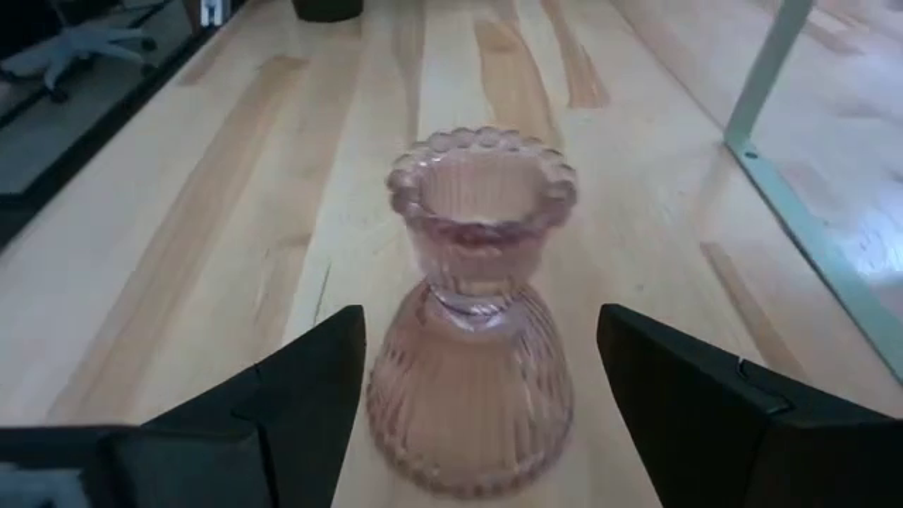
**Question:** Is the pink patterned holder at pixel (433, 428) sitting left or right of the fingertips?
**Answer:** left

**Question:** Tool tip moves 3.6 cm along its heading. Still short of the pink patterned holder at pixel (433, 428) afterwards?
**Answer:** no

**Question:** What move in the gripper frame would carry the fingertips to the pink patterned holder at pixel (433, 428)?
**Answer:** left by 1.5 cm / down by 4.2 cm / forward by 1.5 cm

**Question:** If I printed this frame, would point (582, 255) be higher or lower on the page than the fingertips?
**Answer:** higher

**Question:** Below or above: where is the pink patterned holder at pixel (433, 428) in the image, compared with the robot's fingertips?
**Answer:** below

